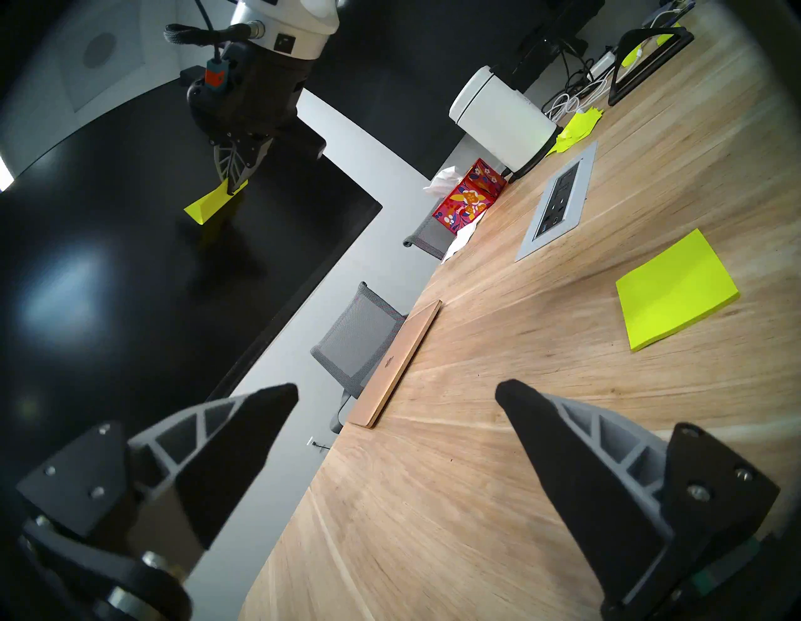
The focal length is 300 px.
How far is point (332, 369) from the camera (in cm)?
144.2
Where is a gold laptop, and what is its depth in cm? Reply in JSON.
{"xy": [374, 397], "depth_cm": 60.8}
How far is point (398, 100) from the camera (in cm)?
122.8
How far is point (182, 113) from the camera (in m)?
0.344
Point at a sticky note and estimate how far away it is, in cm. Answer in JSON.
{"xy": [685, 283], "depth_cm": 17.4}
